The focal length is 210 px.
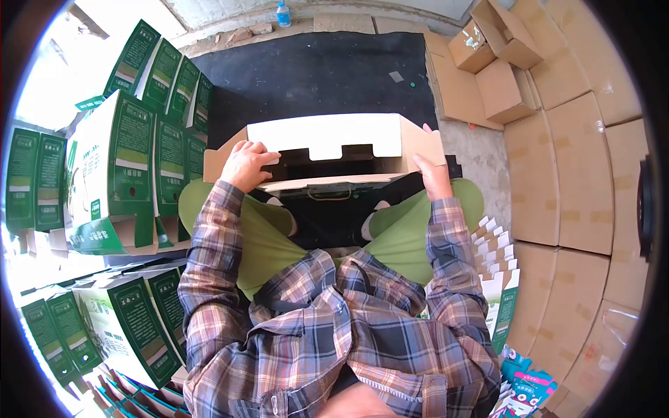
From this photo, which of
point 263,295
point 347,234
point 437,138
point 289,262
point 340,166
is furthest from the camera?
point 347,234

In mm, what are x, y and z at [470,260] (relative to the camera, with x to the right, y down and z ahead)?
(255, 94, 316)

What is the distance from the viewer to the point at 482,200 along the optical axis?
1.280 feet

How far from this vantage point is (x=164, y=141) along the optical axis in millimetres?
392

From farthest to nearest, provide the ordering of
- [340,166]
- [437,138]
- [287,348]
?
[340,166] → [437,138] → [287,348]

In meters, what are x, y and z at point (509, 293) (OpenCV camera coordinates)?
(0.833, 0.392, 0.655)

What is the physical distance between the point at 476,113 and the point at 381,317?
985 mm

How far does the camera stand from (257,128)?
0.443 meters

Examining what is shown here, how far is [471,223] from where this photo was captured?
0.378 m

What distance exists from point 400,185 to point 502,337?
0.921 meters

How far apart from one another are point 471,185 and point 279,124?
0.438m

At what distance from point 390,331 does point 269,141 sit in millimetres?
427

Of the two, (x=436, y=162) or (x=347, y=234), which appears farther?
(x=347, y=234)

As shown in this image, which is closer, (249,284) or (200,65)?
(249,284)

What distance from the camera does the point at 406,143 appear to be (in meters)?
0.427

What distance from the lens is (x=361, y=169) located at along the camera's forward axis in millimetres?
761

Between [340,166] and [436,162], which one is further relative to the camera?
[340,166]

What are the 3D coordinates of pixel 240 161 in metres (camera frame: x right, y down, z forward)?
(-0.163, -0.087, 0.368)

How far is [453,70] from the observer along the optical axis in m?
0.721

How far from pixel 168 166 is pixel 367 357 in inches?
22.01

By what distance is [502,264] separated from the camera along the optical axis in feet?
2.259

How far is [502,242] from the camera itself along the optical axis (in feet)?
2.350

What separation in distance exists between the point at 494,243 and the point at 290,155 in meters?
0.937
